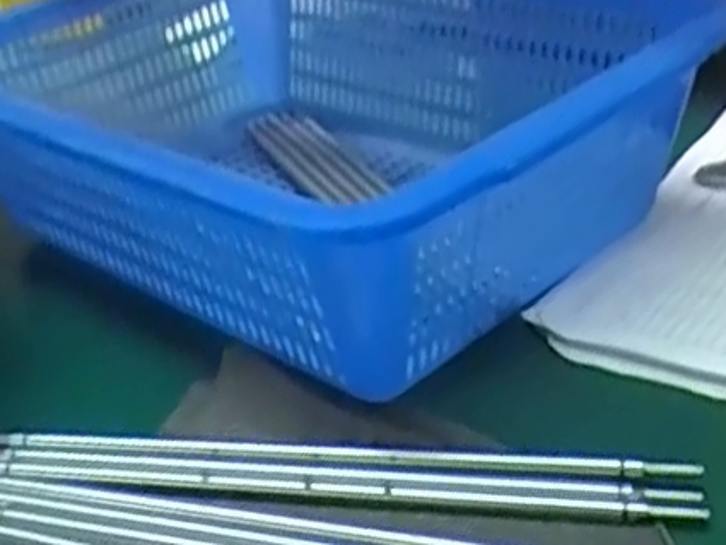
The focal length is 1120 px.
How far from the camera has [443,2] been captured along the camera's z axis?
23.70 inches

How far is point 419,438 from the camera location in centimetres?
41.6

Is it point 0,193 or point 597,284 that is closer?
point 597,284

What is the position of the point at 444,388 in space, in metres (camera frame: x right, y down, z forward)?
(0.034, 0.048, 0.464)

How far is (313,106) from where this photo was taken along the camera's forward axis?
0.67 m

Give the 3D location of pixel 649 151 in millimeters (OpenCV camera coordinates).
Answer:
(129, -55, 511)

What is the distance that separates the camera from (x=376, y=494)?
0.40m

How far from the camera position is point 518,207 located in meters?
0.43

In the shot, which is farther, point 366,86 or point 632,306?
point 366,86

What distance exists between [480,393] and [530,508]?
0.09 metres

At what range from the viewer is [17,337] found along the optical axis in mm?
626

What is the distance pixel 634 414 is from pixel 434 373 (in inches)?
3.14

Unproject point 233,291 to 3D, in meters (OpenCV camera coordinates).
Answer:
(-0.054, 0.008, 0.462)

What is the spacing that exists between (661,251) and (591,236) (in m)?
0.04

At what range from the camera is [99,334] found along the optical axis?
580 mm

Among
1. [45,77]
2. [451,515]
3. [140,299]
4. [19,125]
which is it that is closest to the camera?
[451,515]

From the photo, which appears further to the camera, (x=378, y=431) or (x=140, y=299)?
(x=140, y=299)

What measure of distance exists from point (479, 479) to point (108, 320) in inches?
9.88

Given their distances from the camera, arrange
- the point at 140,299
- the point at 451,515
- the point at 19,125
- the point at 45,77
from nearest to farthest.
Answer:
the point at 451,515 < the point at 19,125 < the point at 140,299 < the point at 45,77

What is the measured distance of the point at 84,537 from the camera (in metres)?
0.39

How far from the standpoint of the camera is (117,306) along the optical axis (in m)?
0.56

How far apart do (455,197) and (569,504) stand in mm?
111

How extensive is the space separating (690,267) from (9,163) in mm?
323
